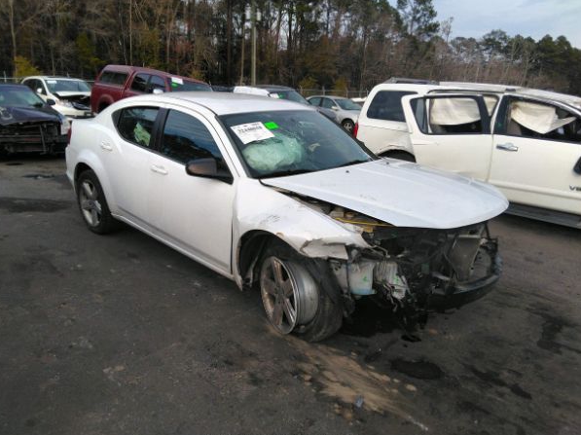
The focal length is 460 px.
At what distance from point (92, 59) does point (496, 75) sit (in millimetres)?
46525

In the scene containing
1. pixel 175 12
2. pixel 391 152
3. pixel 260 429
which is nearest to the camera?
pixel 260 429

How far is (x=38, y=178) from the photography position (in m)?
7.90

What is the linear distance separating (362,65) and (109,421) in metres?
55.1

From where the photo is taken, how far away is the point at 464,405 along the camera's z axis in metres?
2.64

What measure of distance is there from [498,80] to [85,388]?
6074cm

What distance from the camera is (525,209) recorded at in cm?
602

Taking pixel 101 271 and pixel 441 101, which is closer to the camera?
pixel 101 271

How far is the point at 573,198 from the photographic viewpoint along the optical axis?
561 centimetres

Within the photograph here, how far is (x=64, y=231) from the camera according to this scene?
527 cm

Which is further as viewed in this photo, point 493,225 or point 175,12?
point 175,12

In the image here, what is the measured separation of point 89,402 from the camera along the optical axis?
8.39 ft

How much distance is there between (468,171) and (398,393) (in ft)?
14.5

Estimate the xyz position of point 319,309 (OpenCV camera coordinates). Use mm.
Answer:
(192, 608, 3008)

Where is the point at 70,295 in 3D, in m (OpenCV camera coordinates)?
(-1.81, 0.64, 3.76)

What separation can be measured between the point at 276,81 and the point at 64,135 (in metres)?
41.1

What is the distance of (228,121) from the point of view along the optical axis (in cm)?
368

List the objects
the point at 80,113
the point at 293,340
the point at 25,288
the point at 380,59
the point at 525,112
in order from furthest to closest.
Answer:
the point at 380,59
the point at 80,113
the point at 525,112
the point at 25,288
the point at 293,340

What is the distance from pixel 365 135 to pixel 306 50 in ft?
153

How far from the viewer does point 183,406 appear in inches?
100

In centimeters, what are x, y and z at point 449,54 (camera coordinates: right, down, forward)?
(2069, -2120, 5965)

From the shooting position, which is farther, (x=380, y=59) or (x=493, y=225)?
(x=380, y=59)

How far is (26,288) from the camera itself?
12.6 feet
